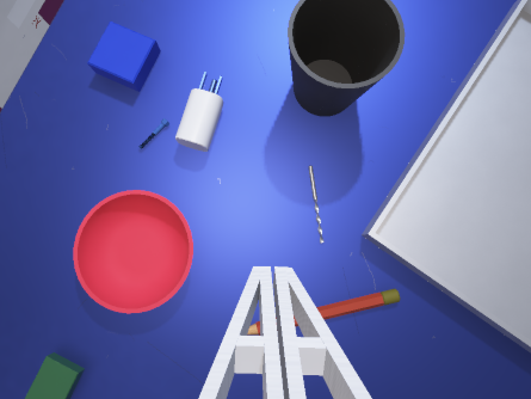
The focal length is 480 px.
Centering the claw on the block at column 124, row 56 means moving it 0.100 m to the left and 0.006 m up.
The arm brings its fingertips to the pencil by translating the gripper 0.068 m to the right, 0.158 m down and 0.184 m forward.
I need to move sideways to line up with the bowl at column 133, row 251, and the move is 0.091 m to the left.
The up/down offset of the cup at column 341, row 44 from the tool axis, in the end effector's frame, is 0.017 m up.
